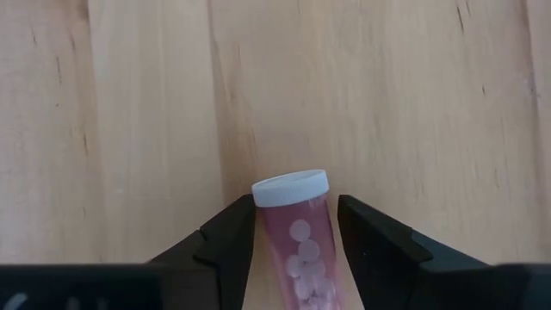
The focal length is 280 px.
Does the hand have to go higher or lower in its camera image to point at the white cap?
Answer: up
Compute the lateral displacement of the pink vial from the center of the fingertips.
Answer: 0.003 metres to the left
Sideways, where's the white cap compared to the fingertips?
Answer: 0.005 metres to the left
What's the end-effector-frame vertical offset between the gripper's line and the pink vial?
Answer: 0.008 metres down
